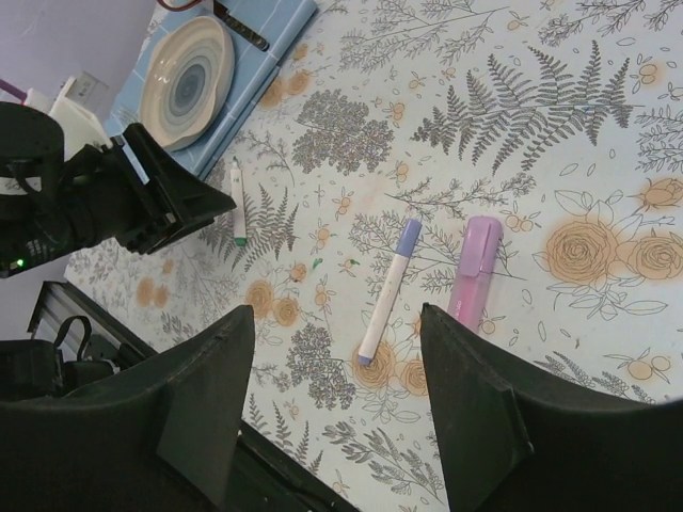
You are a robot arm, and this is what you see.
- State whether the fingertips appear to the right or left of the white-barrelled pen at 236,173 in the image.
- Right.
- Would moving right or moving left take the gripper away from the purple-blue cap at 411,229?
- Left.
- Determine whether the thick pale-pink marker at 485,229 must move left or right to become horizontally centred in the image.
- Left.
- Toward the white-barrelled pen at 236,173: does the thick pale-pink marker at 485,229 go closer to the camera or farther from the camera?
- Farther.
